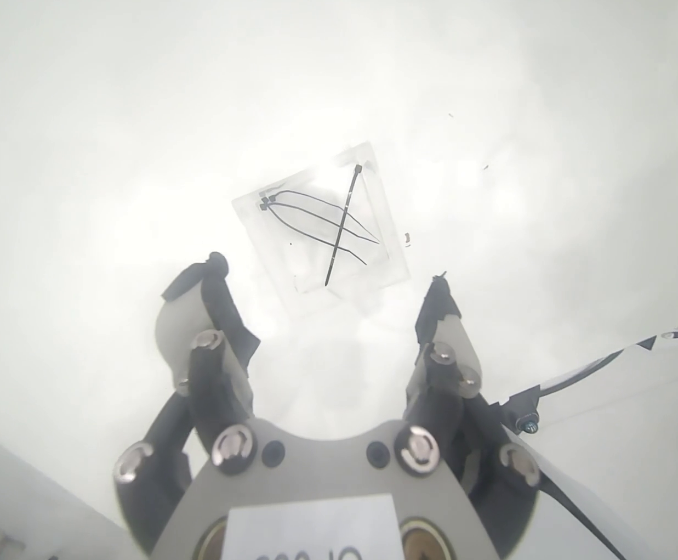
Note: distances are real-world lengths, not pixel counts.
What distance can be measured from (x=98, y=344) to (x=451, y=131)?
353mm

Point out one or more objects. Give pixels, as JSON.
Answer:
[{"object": "small clear square tray", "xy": [375, 174]}]

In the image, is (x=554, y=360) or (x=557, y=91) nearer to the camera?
(x=557, y=91)

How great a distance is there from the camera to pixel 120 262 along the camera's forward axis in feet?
0.649

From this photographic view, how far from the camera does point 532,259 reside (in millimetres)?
221

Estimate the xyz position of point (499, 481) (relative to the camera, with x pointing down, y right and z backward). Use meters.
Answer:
(0.055, 0.044, -0.069)

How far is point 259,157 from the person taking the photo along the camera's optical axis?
181 mm

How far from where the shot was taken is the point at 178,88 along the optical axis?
0.542 ft

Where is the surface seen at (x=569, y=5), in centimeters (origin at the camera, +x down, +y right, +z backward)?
(-18.0, 15.1, -16.7)

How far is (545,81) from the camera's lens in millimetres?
180

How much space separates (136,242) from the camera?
7.63 inches

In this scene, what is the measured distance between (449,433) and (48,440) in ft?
1.325

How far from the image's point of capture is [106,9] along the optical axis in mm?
150

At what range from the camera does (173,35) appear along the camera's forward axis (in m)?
0.156

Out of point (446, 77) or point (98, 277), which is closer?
point (446, 77)

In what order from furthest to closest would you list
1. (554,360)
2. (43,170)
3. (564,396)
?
(564,396)
(554,360)
(43,170)

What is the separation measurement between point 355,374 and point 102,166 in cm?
27.4

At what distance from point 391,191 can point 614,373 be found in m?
1.648
